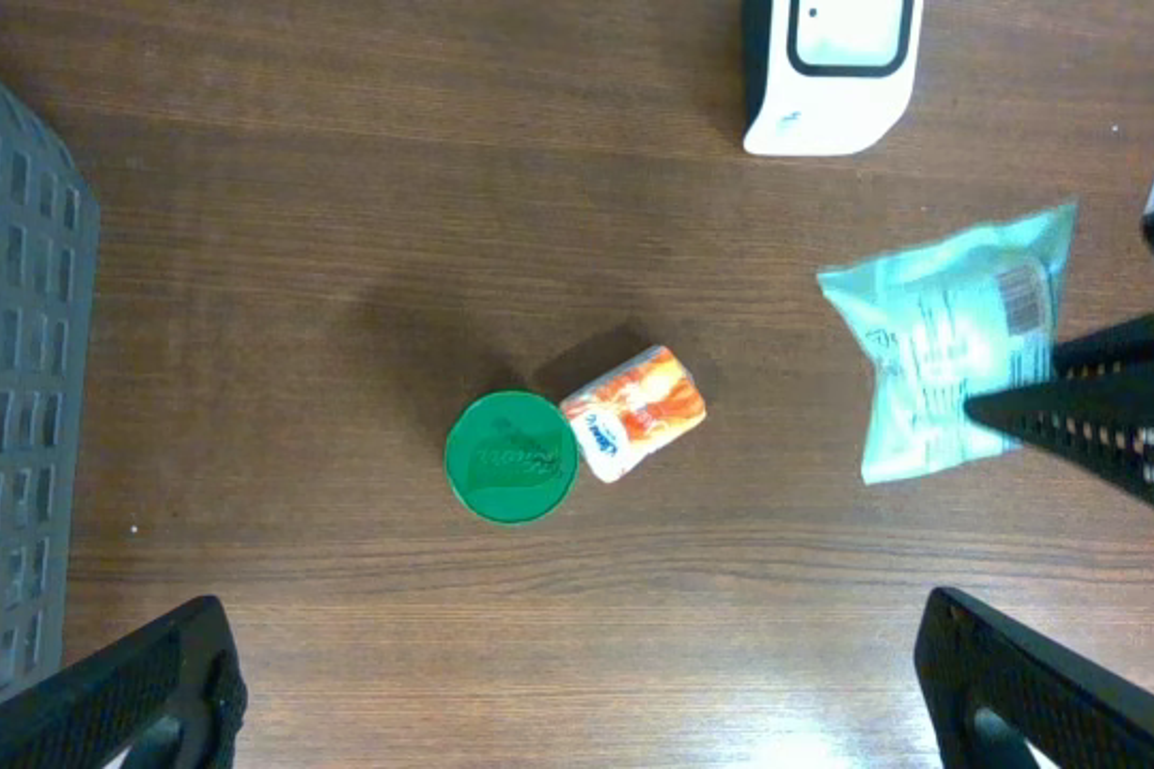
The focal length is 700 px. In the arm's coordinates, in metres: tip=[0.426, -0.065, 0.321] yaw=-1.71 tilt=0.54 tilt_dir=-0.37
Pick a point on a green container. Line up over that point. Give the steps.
Green container: at (509, 441)
Going straight down, the gripper lands at: (508, 487)
Error right in the image ≈ 0.001 m
Error up in the image ≈ 0.022 m
Image right, in the arm's axes = (cos(yaw), sin(yaw)) = (cos(-1.71), sin(-1.71)) = (-0.139, -0.990)
Image up, in the arm's axes = (-sin(yaw), cos(yaw)) = (0.990, -0.139)
Move = error right · image right + error up · image up = 0.001 · (-0.139, -0.990) + 0.022 · (0.990, -0.139) = (0.022, -0.004) m
New position = tip + move = (0.426, -0.065) + (0.022, -0.004) = (0.448, -0.069) m
Distance to move = √(0.022² + (-0.004)²) = 0.022 m
Lined up to begin with (within 0.02 m)? 0.022 ≥ 0.02, so no
